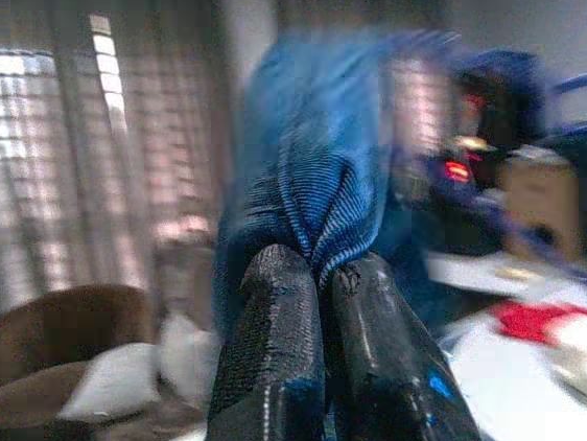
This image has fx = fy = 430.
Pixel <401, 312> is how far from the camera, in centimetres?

~6.8 cm.

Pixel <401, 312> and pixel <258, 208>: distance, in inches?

~1.9 in.

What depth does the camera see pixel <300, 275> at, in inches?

~3.0 in.

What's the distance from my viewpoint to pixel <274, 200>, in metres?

~0.103 m.

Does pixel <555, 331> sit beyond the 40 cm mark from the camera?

Yep.

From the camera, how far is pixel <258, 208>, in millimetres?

~104 mm.

